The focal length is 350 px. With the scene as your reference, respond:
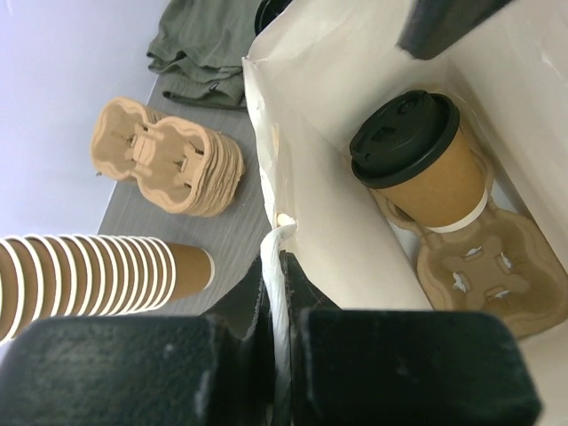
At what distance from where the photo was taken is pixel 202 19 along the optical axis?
1.655ft

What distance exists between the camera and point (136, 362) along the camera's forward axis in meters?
0.03

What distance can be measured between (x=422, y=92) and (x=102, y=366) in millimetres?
249

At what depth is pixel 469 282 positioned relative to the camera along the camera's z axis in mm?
294

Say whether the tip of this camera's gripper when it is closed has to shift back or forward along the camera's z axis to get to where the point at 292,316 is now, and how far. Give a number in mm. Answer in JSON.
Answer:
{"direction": "back", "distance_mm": 70}

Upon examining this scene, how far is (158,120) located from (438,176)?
1.137 feet

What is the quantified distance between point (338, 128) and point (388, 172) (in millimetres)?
48

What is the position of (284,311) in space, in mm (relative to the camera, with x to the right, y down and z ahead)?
(0, 23, 83)

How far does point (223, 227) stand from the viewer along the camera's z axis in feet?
1.60

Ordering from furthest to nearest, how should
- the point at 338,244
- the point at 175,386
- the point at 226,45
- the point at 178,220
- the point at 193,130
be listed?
the point at 178,220, the point at 226,45, the point at 193,130, the point at 338,244, the point at 175,386

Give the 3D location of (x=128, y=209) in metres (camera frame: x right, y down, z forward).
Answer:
(-0.265, -0.008, 0.587)

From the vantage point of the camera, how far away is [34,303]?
273mm

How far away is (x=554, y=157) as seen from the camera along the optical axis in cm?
22.3

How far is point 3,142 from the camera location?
1.493ft

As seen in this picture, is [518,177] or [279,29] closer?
[279,29]

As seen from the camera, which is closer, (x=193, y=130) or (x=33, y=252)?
(x=33, y=252)

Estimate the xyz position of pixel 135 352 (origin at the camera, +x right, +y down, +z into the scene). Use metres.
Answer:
(-0.014, 0.013, 0.032)

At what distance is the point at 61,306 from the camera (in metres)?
0.29

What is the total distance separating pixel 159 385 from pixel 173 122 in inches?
16.30

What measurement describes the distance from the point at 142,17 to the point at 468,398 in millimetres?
624

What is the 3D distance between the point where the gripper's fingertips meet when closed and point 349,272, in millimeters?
73

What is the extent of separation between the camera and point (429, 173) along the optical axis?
0.793 feet

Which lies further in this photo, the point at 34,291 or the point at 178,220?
the point at 178,220

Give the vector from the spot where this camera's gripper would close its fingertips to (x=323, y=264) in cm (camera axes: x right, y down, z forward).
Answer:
(2.4, 0.8, 3.6)

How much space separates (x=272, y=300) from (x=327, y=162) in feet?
0.53

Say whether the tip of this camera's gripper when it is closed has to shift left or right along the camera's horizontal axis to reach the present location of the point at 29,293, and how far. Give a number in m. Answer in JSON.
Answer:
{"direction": "left", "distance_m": 0.196}

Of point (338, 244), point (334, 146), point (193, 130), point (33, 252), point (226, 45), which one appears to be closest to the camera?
point (338, 244)
